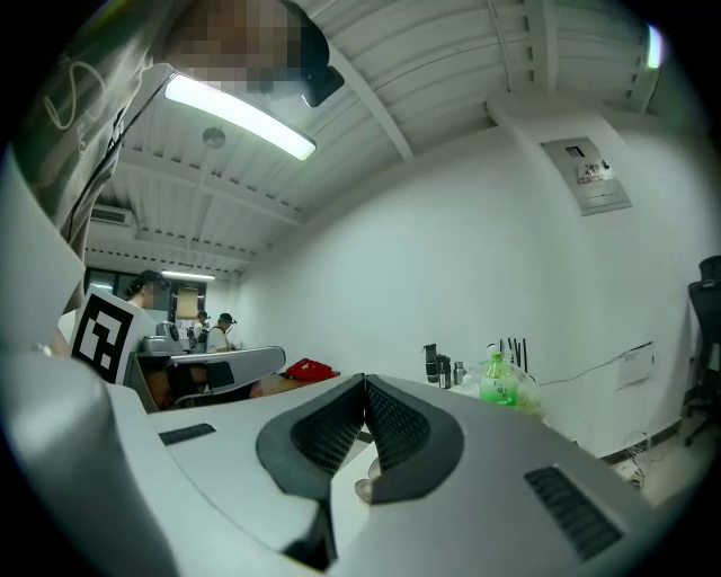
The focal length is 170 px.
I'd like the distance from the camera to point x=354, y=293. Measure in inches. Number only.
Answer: 63.8
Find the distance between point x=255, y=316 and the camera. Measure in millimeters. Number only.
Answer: 3022
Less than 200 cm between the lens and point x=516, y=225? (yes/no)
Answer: Yes
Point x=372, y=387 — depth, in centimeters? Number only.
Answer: 9.7
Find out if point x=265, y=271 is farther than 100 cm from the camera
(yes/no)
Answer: Yes
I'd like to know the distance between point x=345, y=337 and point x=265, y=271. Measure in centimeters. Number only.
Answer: 229.1
